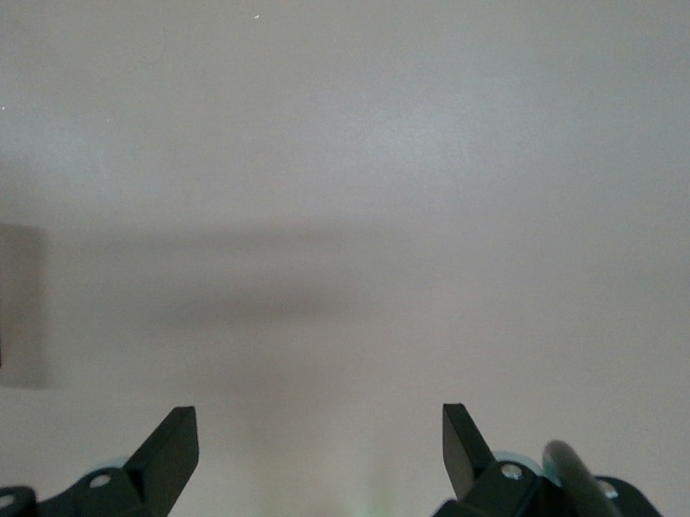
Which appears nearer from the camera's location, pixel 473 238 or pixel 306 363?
pixel 473 238

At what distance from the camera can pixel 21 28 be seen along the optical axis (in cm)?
54.2

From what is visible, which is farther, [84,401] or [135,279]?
[84,401]

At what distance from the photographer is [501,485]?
0.328 ft

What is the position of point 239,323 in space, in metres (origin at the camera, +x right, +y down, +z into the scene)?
(-0.159, 0.093, 0.613)

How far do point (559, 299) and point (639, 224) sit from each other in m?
0.15

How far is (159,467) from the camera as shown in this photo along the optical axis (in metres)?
0.12

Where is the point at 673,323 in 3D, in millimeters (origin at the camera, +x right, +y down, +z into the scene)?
(471, 92, 598)

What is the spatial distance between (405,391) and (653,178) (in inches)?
17.93

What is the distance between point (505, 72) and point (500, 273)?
26.8 centimetres

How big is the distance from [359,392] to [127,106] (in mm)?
520

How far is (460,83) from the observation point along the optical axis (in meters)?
0.54

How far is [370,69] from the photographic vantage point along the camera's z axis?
542 millimetres

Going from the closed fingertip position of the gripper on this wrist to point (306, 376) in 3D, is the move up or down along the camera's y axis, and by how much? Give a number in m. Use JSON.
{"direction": "down", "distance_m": 0.115}

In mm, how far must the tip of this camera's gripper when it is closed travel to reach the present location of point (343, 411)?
504

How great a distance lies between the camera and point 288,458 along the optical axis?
0.66 m

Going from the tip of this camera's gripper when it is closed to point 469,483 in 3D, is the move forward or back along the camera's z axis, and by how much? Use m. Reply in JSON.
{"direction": "back", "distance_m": 0.044}

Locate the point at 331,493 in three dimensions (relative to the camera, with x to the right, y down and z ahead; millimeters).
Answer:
(-26, 376, 666)

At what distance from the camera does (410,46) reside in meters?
0.54

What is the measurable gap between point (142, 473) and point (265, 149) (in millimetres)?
501

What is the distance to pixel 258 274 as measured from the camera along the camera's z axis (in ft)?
1.96

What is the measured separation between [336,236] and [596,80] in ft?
1.30

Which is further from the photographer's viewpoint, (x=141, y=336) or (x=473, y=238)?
(x=141, y=336)

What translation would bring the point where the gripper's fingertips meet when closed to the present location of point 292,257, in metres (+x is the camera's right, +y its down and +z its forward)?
(-0.067, -0.063, 0.429)

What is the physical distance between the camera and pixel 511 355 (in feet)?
2.01
